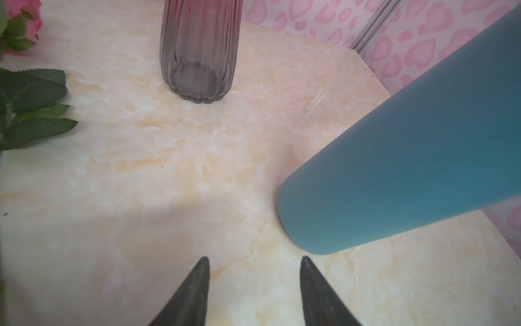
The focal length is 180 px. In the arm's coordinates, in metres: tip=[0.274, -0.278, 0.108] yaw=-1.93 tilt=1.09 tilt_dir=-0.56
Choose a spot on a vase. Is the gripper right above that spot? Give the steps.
Vase: at (201, 24)
Where the gripper would land: (214, 280)
Gap right in the picture ~ -0.057 m
Gap up in the picture ~ 0.209 m
Picture right, in the arm's axes = (cos(yaw), sin(yaw)) = (cos(-1.93), sin(-1.93)) = (-0.352, -0.936)
Picture up, in the arm's axes = (-sin(yaw), cos(yaw)) = (0.936, -0.352)
Move = gap right * picture right + gap up * picture up = -0.057 * (-0.352, -0.936) + 0.209 * (0.936, -0.352) = (0.216, -0.020) m
New position = tip + move = (0.274, -0.278) + (0.216, -0.020) = (0.490, -0.298) m
Length of the move = sqrt(0.216**2 + (-0.020)**2) = 0.217 m
Lined up (within 0.02 m)? 0.217 >= 0.02, so no
